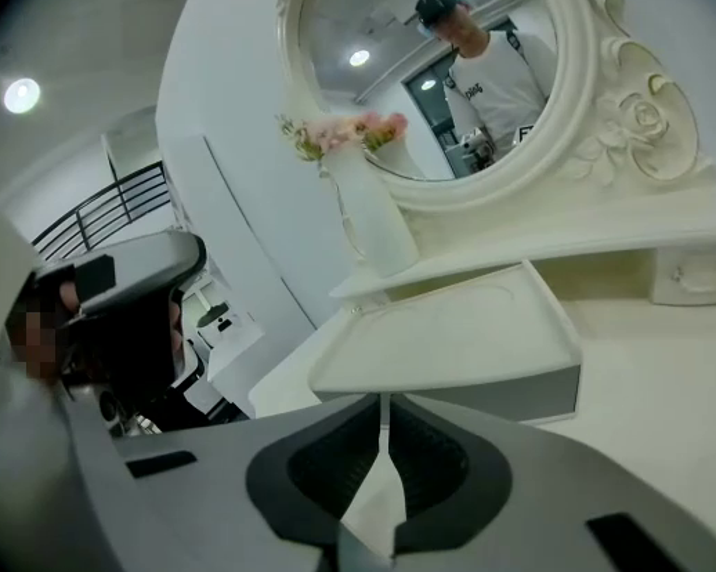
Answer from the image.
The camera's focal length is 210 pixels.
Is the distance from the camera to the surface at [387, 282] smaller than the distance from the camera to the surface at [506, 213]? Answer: Nope.
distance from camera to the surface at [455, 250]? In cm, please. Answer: 31.5 cm.
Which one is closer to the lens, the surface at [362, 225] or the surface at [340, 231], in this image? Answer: The surface at [362, 225].
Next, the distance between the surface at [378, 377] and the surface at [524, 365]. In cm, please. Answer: 11.6 cm.
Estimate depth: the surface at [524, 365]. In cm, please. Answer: 10.0 cm.
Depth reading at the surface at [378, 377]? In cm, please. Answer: 17.1 cm.
